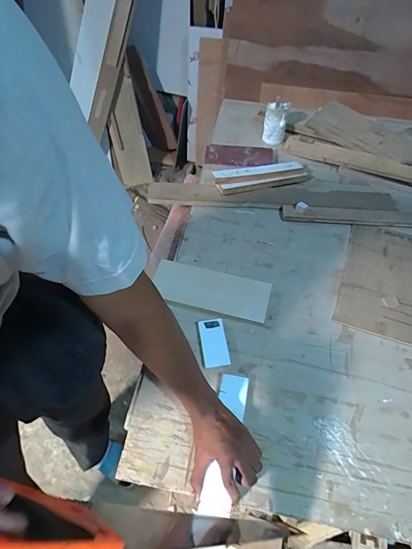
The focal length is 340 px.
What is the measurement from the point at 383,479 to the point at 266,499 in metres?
0.191

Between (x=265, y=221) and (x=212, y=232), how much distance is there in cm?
13.4

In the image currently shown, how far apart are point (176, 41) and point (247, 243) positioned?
1153mm

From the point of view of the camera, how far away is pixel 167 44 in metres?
1.483

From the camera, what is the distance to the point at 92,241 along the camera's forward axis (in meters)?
0.255

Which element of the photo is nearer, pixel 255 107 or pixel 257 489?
pixel 257 489

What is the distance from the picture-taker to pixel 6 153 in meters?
0.178

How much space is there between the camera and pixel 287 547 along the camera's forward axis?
38.40 inches

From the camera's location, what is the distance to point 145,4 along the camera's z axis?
4.640ft

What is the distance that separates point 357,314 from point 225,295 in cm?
27.1

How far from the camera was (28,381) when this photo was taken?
454mm

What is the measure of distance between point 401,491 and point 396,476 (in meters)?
0.020

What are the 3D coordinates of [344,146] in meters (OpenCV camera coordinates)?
(0.384, -0.355, 0.932)

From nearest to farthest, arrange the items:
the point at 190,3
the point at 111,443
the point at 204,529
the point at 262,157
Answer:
the point at 204,529, the point at 262,157, the point at 111,443, the point at 190,3

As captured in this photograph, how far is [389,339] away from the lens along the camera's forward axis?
2.169ft

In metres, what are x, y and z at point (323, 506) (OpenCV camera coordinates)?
(0.180, 0.355, 0.515)

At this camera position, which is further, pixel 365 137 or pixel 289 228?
pixel 365 137

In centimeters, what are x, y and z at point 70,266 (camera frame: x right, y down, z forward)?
(-10.7, -0.6, 26.5)

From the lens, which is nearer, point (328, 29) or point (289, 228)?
point (289, 228)

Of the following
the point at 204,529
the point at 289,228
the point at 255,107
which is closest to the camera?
the point at 204,529

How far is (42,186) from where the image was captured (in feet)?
0.674

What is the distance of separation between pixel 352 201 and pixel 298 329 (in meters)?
0.384

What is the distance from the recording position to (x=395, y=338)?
0.662 m
